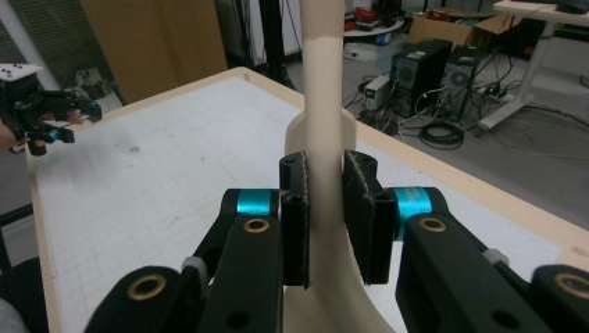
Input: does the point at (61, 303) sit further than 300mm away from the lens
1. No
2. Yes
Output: 2. Yes
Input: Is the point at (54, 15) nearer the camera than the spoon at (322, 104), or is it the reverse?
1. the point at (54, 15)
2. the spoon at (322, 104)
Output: 2. the spoon at (322, 104)
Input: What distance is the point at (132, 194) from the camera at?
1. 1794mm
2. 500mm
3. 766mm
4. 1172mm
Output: 2. 500mm
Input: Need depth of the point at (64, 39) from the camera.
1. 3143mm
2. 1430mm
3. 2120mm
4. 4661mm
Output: 3. 2120mm
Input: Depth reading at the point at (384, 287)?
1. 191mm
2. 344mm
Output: 2. 344mm
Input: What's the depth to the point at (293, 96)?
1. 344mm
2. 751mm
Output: 2. 751mm
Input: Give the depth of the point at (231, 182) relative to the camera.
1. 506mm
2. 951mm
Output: 1. 506mm
